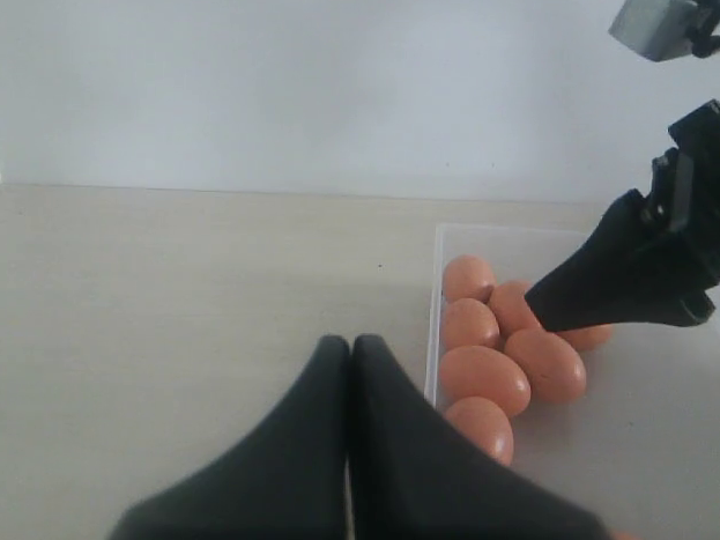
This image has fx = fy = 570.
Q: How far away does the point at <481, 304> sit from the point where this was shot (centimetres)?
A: 41.0 centimetres
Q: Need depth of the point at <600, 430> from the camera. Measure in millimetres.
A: 368 millimetres
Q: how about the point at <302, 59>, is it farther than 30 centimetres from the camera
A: Yes
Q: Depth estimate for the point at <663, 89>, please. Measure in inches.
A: 23.5 inches
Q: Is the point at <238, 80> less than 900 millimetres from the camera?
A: Yes
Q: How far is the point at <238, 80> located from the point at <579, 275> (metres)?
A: 0.467 metres
